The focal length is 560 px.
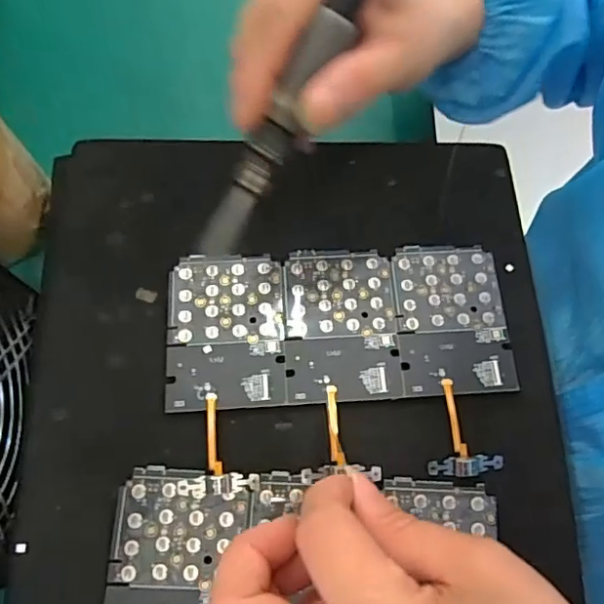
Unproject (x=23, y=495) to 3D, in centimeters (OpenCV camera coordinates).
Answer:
(-12.1, 8.7, 24.7)

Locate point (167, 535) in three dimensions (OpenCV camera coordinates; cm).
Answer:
(-5.7, 10.3, 23.9)

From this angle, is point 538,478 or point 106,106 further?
point 106,106

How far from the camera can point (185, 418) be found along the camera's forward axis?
257 millimetres

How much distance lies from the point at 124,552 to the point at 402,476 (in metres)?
0.126

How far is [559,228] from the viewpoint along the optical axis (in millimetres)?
341

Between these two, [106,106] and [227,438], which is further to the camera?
[106,106]

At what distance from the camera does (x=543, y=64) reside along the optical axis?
0.313 meters

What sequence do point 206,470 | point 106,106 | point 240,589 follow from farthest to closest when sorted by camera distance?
point 106,106, point 206,470, point 240,589

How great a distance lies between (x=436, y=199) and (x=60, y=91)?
41.1 cm

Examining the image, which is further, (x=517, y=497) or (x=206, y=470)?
(x=517, y=497)

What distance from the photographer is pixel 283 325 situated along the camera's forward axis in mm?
274

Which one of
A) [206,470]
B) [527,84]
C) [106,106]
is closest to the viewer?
[206,470]

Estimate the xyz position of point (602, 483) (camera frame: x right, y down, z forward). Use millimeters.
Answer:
(147, 90, 258)

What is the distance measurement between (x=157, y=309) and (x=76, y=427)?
0.066 m

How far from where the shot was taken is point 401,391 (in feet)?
0.856

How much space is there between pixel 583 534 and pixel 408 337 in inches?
5.36

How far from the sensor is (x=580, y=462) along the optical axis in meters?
0.278

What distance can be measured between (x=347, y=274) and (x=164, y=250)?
9.7 cm

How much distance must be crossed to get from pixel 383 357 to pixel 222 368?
7.7 centimetres

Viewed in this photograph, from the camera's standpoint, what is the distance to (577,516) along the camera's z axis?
0.904 ft

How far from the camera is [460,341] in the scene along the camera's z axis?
27.1 centimetres

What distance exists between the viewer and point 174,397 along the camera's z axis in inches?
10.23
